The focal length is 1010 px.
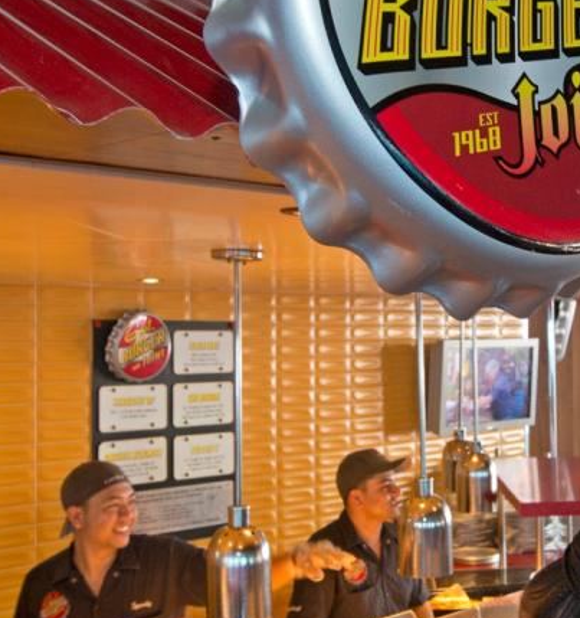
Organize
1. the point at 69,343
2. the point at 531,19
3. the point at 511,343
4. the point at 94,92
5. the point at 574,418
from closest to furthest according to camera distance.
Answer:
the point at 94,92
the point at 531,19
the point at 69,343
the point at 511,343
the point at 574,418

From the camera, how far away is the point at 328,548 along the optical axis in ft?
13.0

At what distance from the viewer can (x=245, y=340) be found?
5.83 meters

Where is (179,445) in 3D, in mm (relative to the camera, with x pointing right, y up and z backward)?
(-597, -755, -5590)

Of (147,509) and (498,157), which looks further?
(147,509)

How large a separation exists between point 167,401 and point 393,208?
157 inches

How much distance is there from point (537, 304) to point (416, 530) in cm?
117

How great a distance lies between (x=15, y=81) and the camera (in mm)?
1525

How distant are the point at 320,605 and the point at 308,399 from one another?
2.24 m

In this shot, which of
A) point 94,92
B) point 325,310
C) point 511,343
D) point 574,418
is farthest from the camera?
point 574,418

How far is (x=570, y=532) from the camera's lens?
16.4ft

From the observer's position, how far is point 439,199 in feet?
5.77

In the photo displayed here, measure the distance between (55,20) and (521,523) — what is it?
182 inches

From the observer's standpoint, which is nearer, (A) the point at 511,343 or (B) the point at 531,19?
(B) the point at 531,19

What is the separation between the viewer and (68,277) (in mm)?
4629

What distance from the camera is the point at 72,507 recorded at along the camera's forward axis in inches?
154

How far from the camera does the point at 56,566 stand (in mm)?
3926

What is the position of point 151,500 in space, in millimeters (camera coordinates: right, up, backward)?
(-735, -1036, -5490)

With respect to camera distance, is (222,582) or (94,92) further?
(222,582)

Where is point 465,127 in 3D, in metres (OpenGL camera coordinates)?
(0.32, 0.33, -1.83)

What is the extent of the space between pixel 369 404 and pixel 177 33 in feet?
15.0

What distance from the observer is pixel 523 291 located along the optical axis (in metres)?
1.96

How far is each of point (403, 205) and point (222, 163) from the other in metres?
0.43
